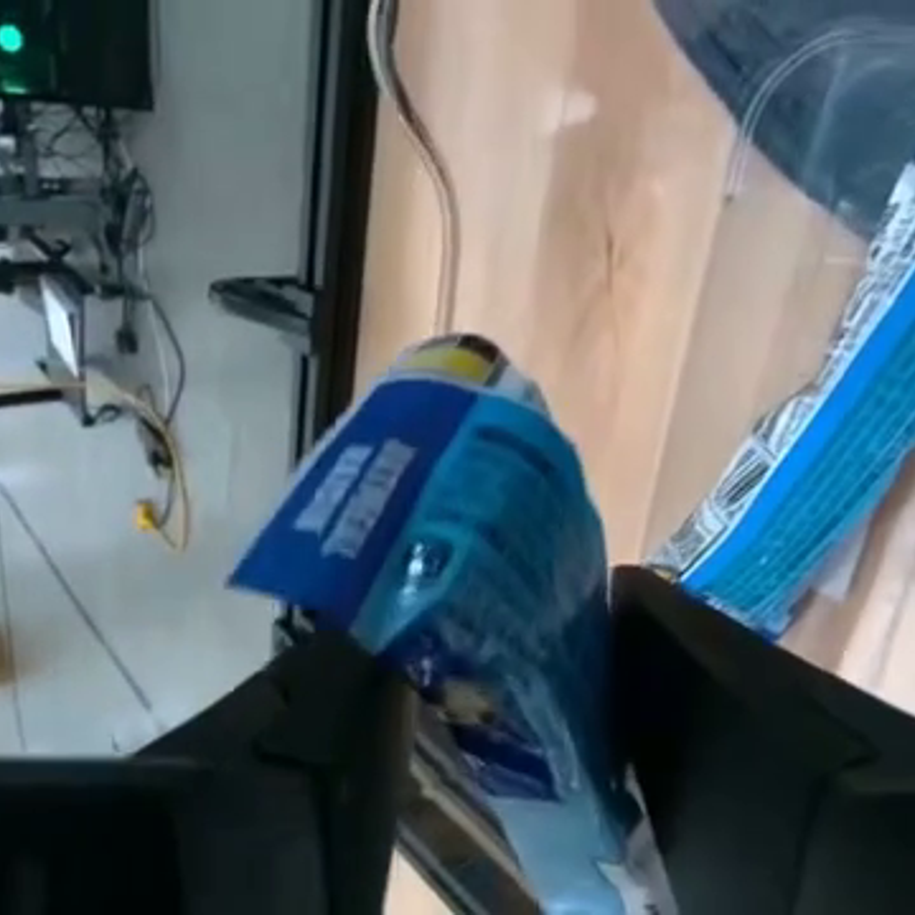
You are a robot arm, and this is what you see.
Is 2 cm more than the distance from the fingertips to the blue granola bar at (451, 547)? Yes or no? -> no
